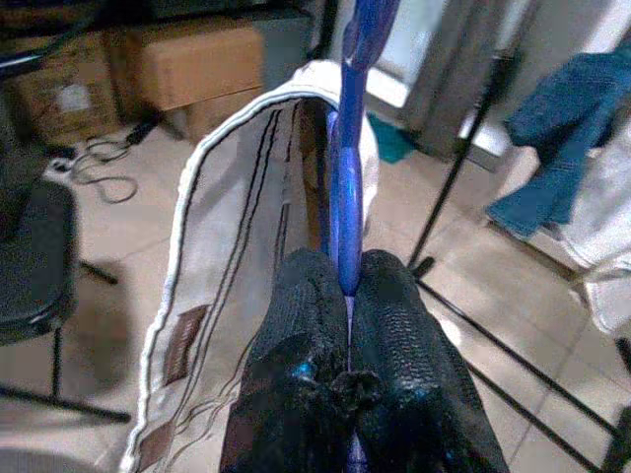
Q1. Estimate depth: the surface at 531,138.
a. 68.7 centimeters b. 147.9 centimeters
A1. a

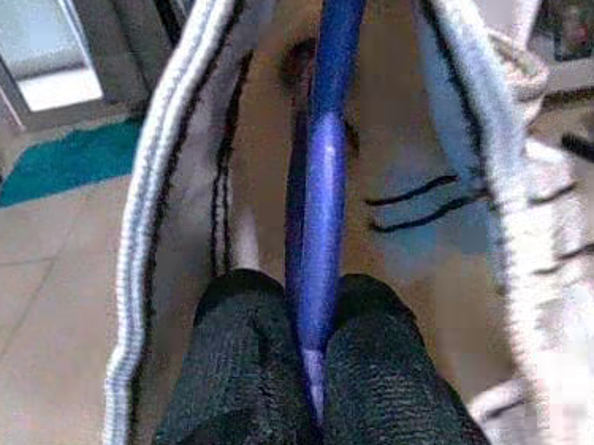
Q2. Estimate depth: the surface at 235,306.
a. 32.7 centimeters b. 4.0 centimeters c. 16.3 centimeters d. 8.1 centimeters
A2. d

